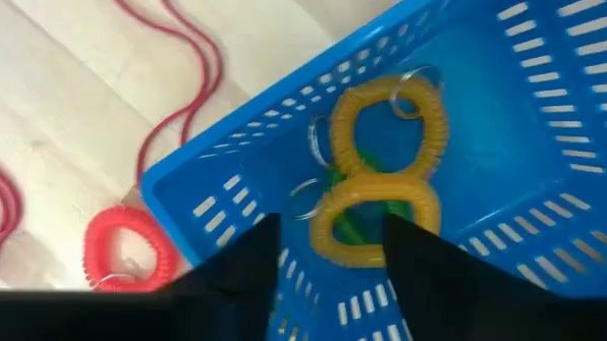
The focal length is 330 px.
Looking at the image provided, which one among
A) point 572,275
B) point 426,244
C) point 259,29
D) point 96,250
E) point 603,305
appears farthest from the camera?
point 96,250

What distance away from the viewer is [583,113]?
0.410 feet

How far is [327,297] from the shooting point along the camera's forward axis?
16.7cm

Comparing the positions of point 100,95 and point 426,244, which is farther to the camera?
point 100,95

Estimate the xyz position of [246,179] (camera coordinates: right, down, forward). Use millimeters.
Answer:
(-27, 4, 158)

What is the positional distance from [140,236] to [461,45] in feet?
0.591

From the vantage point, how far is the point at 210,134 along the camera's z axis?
0.331 feet

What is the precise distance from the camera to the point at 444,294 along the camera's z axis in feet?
0.224

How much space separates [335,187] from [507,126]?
8.4cm

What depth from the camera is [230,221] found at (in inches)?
5.34

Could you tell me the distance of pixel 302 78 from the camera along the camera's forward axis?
95mm

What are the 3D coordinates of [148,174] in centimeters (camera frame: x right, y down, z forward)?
(-4.9, 0.1, 10.3)

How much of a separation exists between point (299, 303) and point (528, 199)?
11.5cm

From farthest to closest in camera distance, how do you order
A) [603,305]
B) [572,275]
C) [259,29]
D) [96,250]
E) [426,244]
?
1. [96,250]
2. [259,29]
3. [572,275]
4. [426,244]
5. [603,305]

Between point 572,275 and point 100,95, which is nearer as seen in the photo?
point 572,275

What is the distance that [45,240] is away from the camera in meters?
0.179

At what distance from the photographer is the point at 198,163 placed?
11.4 centimetres

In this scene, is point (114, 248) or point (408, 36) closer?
point (408, 36)

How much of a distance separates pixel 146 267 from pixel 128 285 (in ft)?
0.046

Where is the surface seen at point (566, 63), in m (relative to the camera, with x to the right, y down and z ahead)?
(0.095, -0.039, 0.119)

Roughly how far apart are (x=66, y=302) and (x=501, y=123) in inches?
6.39

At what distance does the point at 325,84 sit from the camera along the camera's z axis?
120 millimetres

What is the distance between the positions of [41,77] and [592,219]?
0.250 metres
